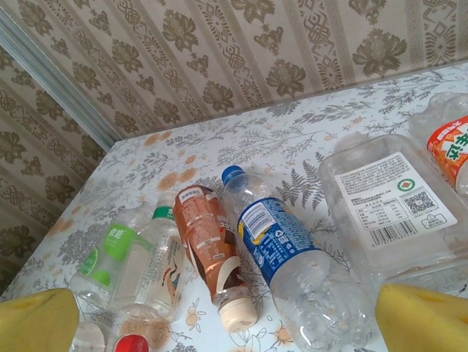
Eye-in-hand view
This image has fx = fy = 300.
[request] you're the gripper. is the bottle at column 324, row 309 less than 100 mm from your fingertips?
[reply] no
